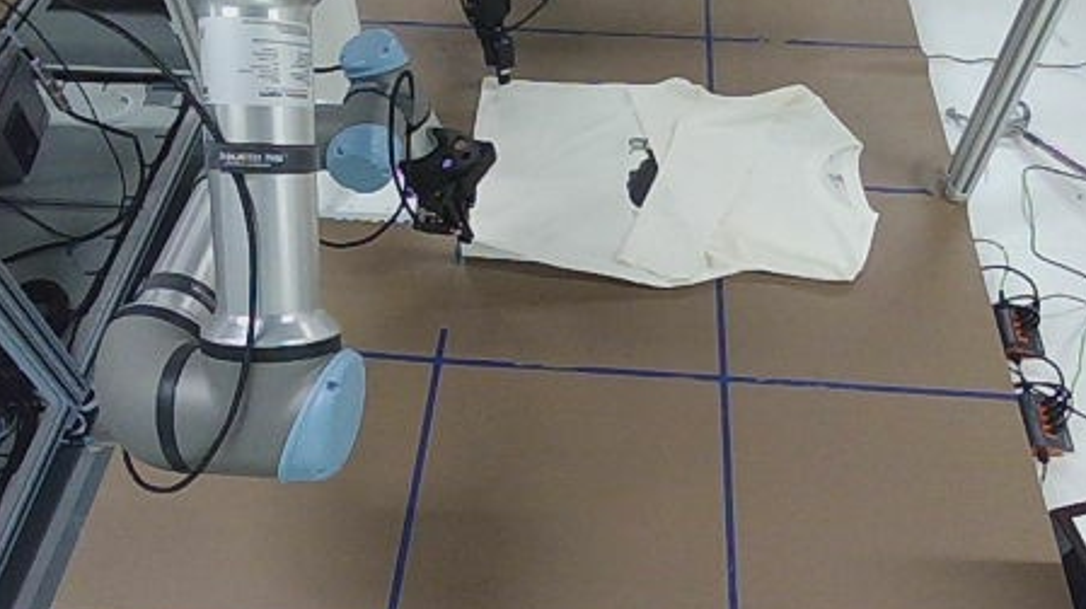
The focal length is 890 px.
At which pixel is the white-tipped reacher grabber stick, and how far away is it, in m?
(1021, 119), 1.696 m
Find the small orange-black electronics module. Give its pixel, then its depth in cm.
(1019, 327), 138.2 cm
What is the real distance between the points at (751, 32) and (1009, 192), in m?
0.56
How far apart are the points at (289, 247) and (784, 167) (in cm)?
99.1
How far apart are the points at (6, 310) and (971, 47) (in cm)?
206.9
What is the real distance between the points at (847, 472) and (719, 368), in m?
0.22
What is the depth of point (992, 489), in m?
1.14
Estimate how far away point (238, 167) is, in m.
0.69
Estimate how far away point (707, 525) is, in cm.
110.9
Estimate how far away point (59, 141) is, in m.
2.61
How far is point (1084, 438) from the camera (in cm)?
130.5
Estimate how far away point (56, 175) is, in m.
2.53
